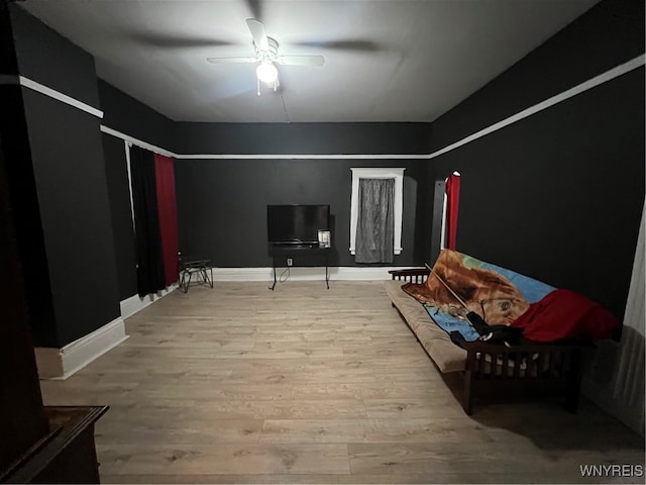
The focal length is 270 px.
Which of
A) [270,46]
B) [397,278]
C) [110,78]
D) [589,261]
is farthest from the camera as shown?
[397,278]

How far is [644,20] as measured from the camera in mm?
1572

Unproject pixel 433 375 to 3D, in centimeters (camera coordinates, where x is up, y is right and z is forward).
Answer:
(-108, 90, 221)

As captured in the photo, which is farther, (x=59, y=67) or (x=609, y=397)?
(x=59, y=67)

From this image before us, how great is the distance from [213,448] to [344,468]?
757mm

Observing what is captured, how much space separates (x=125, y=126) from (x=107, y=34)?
4.61 feet

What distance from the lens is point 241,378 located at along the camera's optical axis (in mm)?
2180

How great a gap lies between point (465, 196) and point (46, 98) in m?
4.14

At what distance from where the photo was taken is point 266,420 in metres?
1.76

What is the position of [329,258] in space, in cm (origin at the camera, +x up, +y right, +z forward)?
(-28, 12, 488)

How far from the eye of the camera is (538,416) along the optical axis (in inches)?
69.7

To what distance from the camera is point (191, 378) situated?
2.18m

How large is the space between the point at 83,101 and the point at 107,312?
6.26 ft

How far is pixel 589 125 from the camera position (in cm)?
189

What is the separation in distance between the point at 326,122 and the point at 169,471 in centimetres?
459

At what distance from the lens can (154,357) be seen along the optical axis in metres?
2.48

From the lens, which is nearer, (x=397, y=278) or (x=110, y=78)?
(x=110, y=78)

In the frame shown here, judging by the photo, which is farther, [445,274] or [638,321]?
[445,274]

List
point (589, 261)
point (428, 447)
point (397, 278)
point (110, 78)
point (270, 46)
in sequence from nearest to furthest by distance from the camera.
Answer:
point (428, 447), point (589, 261), point (270, 46), point (110, 78), point (397, 278)

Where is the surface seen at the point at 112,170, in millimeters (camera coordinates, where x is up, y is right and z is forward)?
(834, -2431, 3139)

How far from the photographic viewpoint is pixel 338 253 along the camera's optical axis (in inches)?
192

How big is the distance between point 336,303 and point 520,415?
2.28m

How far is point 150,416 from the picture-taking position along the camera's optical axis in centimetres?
179
